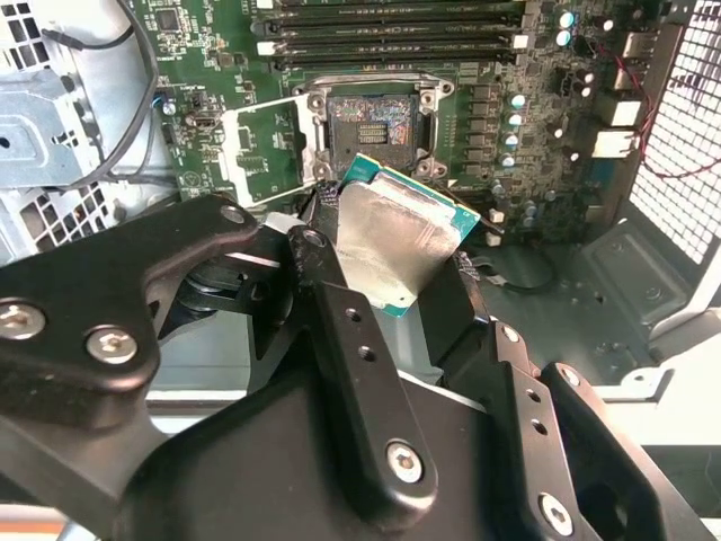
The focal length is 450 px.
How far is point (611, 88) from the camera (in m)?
0.268
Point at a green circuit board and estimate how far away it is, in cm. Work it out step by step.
Pixel: (231, 55)
Edges: (163, 120), (586, 120)
Apparent span = 586 − 163 = 423 px
Actual span ≈ 28.0 cm
Distance = focal length × actual span / apparent span = 450 × 28.0 / 423 = 29.8 cm
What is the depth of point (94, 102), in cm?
30.4
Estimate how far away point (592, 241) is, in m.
0.318
